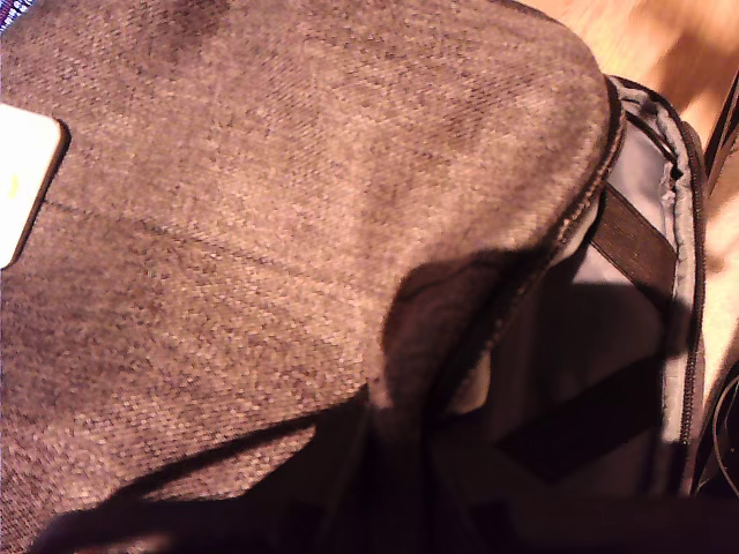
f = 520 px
[request] Would point (652, 170) be more than 20cm from the camera in this shot?
[reply] Yes.
[request] What's the camera depth reading for point (117, 419), in centimeters? A rough figure will do.
[reply] 16
[request] What's the camera's distance to point (118, 166), in centimeters? A rough figure will do.
[reply] 21
[request] Compute the norm of the vector from point (423, 389) to point (117, 419). Use centimeters. A rough figure will do.
[reply] 10
[request] What's the depth of point (423, 389) in this frame, in centimeters? A rough figure will do.
[reply] 11
[request] Which lies at a shorter distance from the camera: point (88, 484) or point (224, 130)?
[reply] point (88, 484)
[request] i need the depth for point (183, 371)
Use centimeters. A rough figure will do.
[reply] 16
[request] Please give distance of point (88, 484) from point (224, 130). Use centimeters. A rough figure will do.
[reply] 13
